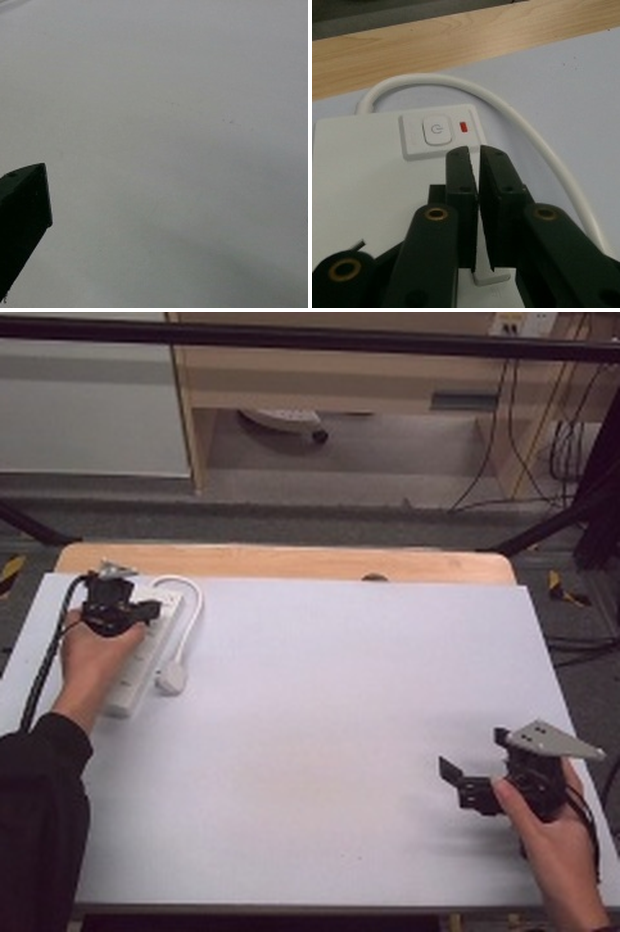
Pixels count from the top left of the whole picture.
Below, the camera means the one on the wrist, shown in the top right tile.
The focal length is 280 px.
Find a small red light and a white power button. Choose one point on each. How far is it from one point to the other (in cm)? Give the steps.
Small red light: pixel (464, 127), depth ≈ 14.3 cm
White power button: pixel (432, 131), depth ≈ 14.0 cm
Offset in the image plane ≈ 1.6 cm
Depth offset = 14.3 − 14.0 = 0.3 cm
Distance = √(offset in the image plane² + depth offset²) = √(1.6² + 0.3²) = 1.6 cm
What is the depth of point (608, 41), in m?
0.237
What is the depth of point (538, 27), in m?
0.282
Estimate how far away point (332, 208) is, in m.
0.117
